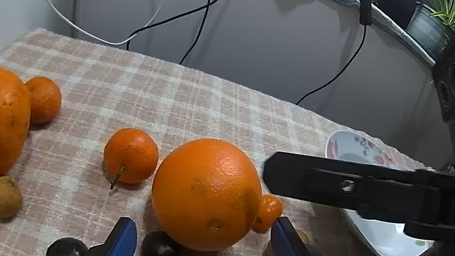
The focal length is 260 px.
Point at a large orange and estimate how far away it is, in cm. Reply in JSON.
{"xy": [206, 187], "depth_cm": 12.1}
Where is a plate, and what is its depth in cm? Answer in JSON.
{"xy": [387, 239], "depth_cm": 21.7}
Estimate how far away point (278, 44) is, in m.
0.428
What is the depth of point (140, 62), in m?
0.277
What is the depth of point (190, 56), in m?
0.459
